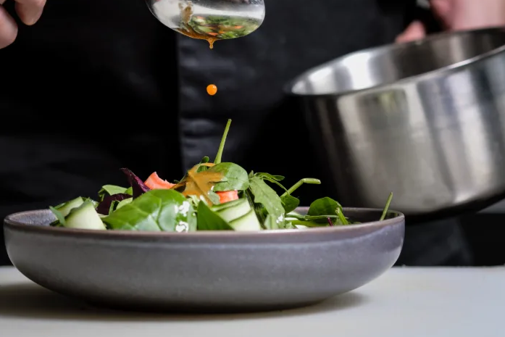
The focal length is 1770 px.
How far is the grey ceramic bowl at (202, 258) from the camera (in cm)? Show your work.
Opposite edges: (8, 258), (398, 256)
Real size: about 17.9 cm
Size in the image = sqrt((398 - 8)^2 + (258 - 256)^2) = 390 px
Distance = focal length * real size / size in the image = 1770 * 17.9 / 390 = 81.2 cm
